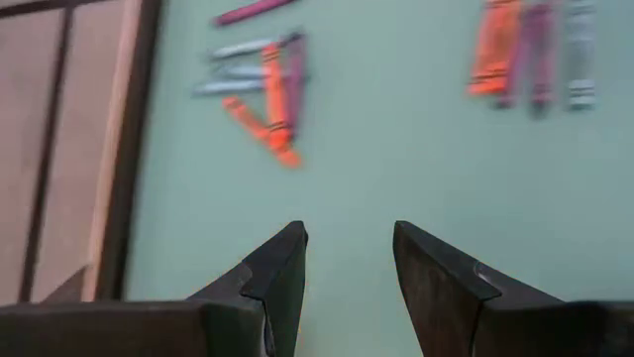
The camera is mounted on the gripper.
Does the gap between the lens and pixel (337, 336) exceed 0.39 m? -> no
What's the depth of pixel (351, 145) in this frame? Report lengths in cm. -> approximately 26 cm
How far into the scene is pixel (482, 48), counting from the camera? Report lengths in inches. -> approximately 9 in
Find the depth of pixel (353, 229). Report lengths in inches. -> approximately 10 in
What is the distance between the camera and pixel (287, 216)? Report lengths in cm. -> approximately 26 cm
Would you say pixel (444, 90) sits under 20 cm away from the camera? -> no
